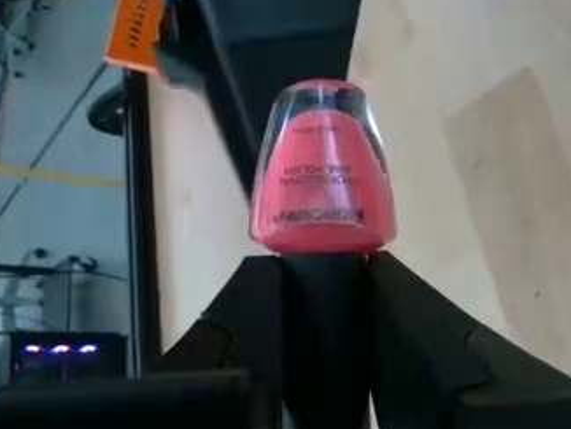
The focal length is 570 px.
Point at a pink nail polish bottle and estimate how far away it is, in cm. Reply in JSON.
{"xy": [324, 175], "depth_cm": 9.3}
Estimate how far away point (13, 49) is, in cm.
506.5
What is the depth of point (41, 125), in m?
4.131
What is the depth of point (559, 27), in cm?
23.0
